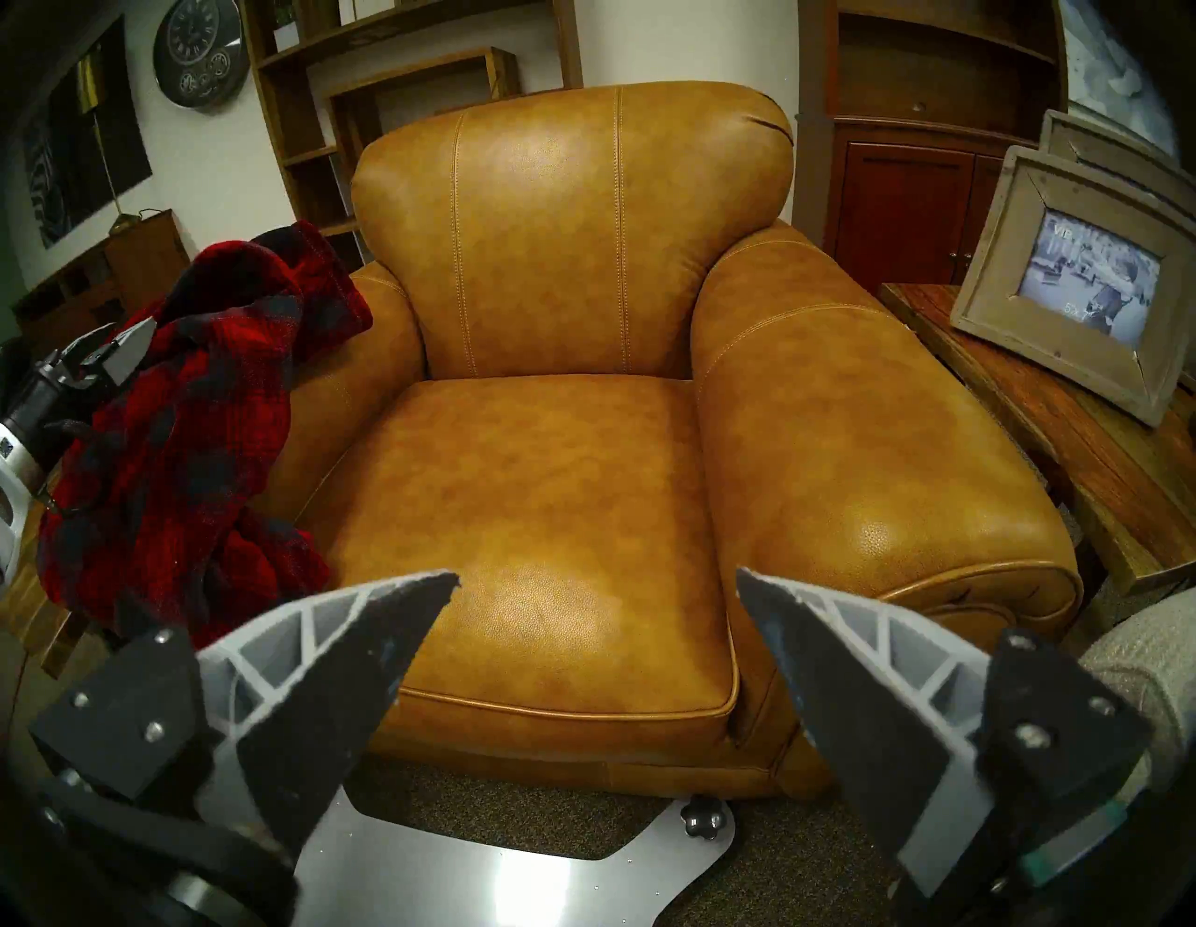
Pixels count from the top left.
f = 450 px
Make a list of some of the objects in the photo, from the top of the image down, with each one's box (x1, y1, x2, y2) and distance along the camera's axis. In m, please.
- wooden bookshelf: [242, 0, 582, 268], 1.584 m
- brown leather armchair: [258, 83, 1081, 798], 0.726 m
- brown wooden cabinet: [835, 143, 975, 294], 1.203 m
- brown wooden cabinet: [950, 155, 1002, 285], 1.062 m

